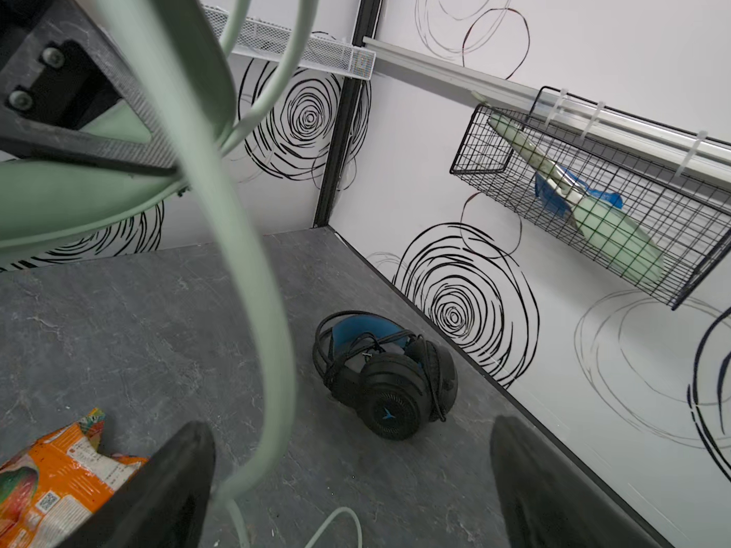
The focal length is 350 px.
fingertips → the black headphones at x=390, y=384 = 35.8 centimeters.
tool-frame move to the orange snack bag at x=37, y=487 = Left by 25.9 centimeters, down by 21.8 centimeters and forward by 11.1 centimeters.
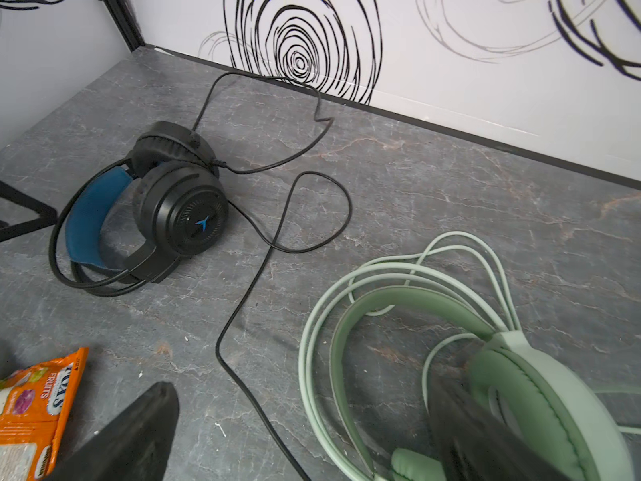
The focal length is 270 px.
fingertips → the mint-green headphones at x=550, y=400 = 17.7 centimeters.
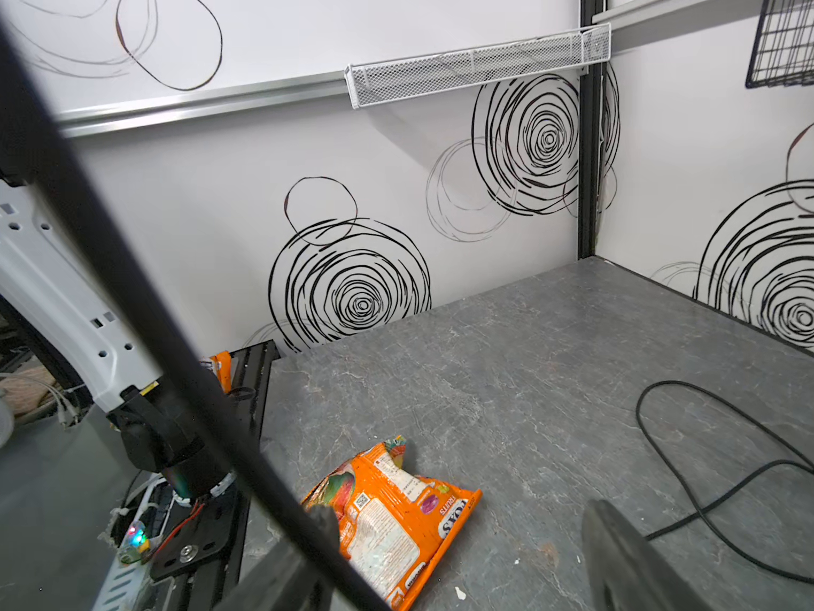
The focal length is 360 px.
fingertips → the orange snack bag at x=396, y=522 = 25.9 centimeters.
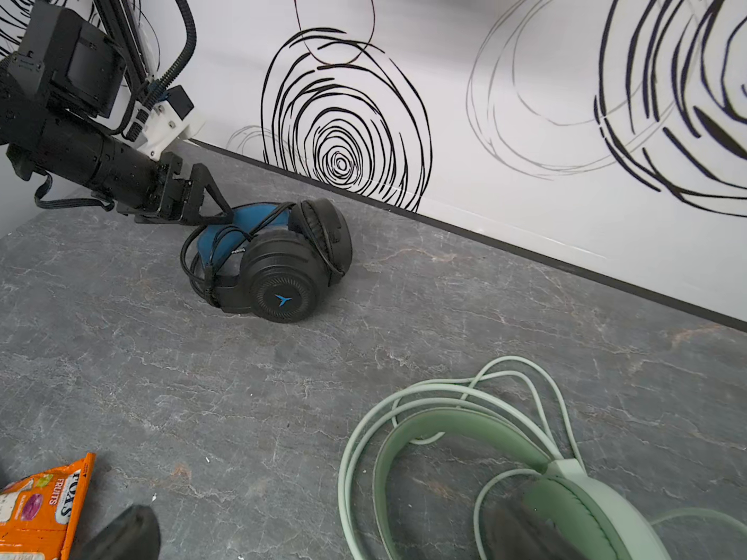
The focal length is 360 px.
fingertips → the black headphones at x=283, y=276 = 29.0 centimeters.
